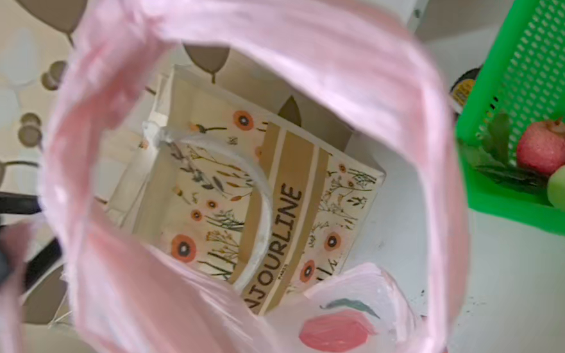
Query: How far does the spot at pixel x=544, y=191 lie from the point of view of this shot?
(a) 0.612 m (b) 0.349 m
Result: b
Query: Tell me the distance from the viewpoint to the spot at pixel x=188, y=175.
(a) 1.017 m (b) 0.509 m
Result: b
Query: Looking at this photo, what's the depth of the spot at pixel x=519, y=281?
(a) 0.626 m (b) 0.369 m (c) 1.061 m
Result: b
Query: Estimate the real-world distance between the spot at pixel x=537, y=194 and the spot at pixel x=188, y=175.
(a) 0.362 m (b) 0.656 m
Result: a
Query: Of the two, the spot at pixel x=537, y=194 and the spot at pixel x=370, y=195, which one is farther back?
(a) the spot at pixel x=537, y=194 (b) the spot at pixel x=370, y=195
Result: b
Query: distance the spot at pixel x=170, y=112 and the spot at pixel x=156, y=210
(a) 0.048 m (b) 0.104 m (c) 0.071 m
Result: b
Query: distance from camera to the spot at pixel x=170, y=112?
(a) 0.278 m (b) 0.946 m (c) 0.513 m
Result: c
